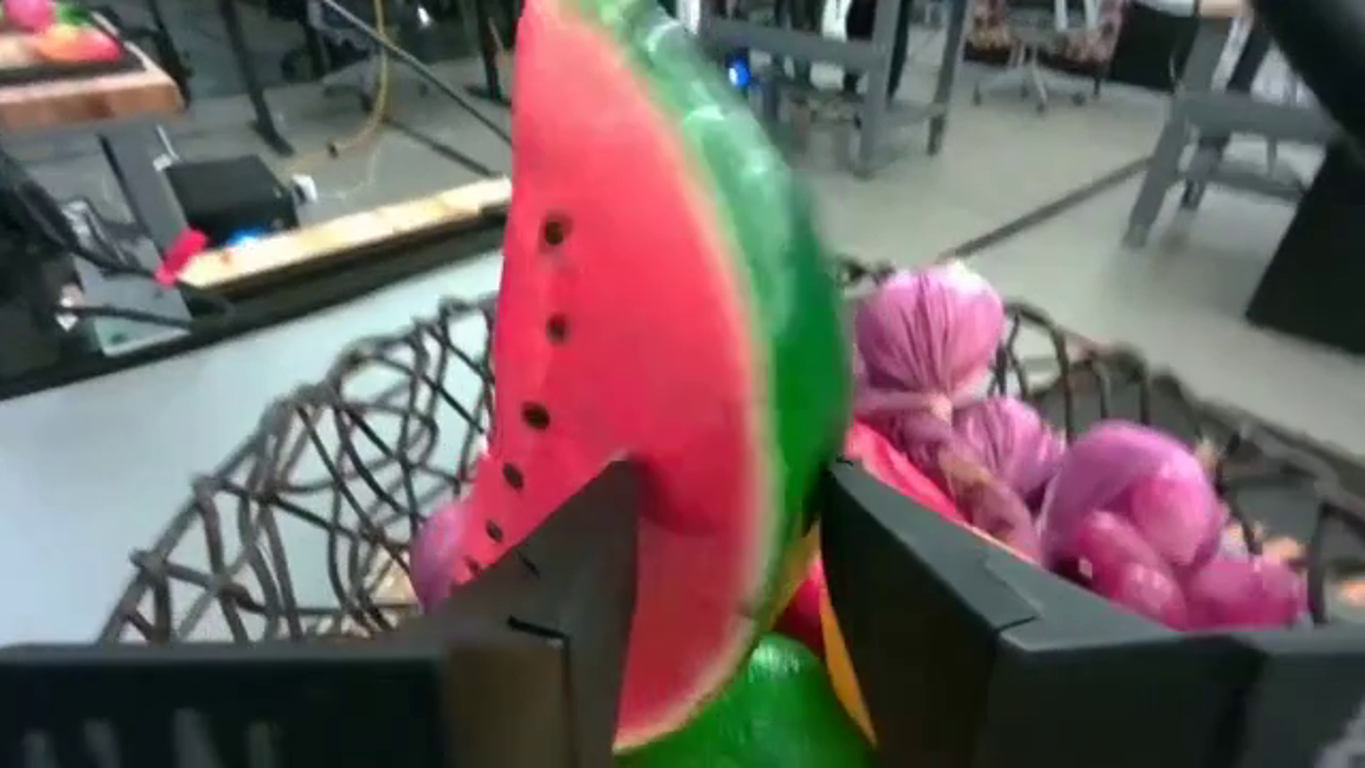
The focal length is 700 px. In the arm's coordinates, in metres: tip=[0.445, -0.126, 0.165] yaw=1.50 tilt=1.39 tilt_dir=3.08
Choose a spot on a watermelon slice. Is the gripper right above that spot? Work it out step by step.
Watermelon slice: pixel (640, 406)
Where the gripper would land: (744, 497)
Offset right in the picture ≈ -0.015 m
Offset up in the picture ≈ -0.004 m
Picture right, in the arm's axes = (cos(yaw), sin(yaw)) = (cos(1.50), sin(1.50)) = (0.071, 0.997)
Picture up, in the arm's axes = (-sin(yaw), cos(yaw)) = (-0.997, 0.071)
Move = offset right · picture right + offset up · picture up = -0.015 · (0.071, 0.997) + (-0.004) · (-0.997, 0.071) = (0.003, -0.015) m
Target = tip + move = (0.445, -0.126) + (0.003, -0.015) = (0.448, -0.141) m
Length of the move = √(0.003² + (-0.015)²) = 0.015 m
Lined up (within 0.02 m)? 0.015 < 0.02, so yes
